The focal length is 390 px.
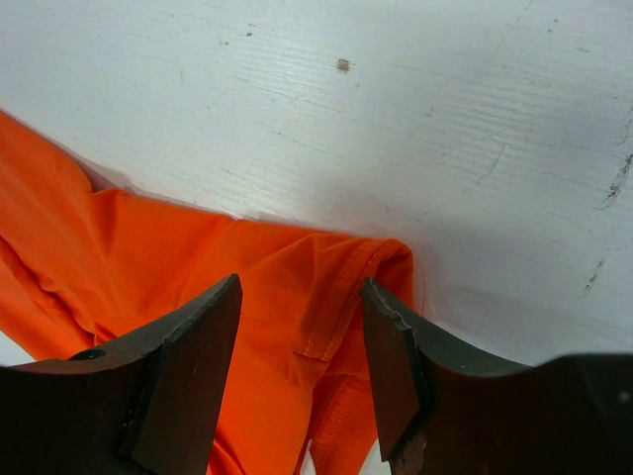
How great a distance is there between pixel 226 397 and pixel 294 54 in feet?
0.626

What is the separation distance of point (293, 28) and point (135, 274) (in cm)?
17.2

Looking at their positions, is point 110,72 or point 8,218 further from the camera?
point 8,218

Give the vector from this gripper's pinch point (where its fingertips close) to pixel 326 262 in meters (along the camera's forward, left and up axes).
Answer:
(0.011, -0.010, 0.009)

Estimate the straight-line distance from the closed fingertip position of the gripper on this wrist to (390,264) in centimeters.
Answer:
4.1

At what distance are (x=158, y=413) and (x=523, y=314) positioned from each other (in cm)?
13.5

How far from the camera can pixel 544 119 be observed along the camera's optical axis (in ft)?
0.440

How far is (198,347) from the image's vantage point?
98mm

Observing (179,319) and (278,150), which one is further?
(278,150)

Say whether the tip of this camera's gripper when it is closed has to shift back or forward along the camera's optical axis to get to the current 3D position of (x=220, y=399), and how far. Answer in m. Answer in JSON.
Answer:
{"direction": "back", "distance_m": 0.027}

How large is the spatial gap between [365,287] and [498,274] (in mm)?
54

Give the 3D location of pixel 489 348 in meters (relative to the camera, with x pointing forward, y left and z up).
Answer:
(0.160, -0.072, -0.044)

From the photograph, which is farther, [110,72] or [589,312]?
[110,72]

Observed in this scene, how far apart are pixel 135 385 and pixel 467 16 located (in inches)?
6.13

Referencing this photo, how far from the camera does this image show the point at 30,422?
0.045 metres

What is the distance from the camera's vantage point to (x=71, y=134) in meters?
0.287

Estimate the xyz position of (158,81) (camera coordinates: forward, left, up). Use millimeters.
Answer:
(228, 94, 96)

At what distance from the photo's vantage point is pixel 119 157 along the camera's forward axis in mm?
263

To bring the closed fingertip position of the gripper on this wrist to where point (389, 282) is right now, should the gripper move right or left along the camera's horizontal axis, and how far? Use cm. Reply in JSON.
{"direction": "right", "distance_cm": 3.7}

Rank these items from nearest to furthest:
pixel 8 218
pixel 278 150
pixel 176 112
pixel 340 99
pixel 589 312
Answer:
pixel 589 312
pixel 340 99
pixel 278 150
pixel 176 112
pixel 8 218

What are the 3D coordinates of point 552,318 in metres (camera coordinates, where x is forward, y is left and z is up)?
(0.146, -0.089, -0.028)

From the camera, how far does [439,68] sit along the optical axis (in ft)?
0.486

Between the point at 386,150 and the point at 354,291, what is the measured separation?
6.1 cm

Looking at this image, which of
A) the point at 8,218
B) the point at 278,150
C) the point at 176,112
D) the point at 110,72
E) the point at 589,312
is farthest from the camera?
the point at 8,218

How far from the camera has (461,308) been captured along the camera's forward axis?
163 millimetres

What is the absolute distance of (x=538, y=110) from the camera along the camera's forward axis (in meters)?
0.135

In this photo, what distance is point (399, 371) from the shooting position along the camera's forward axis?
0.090m
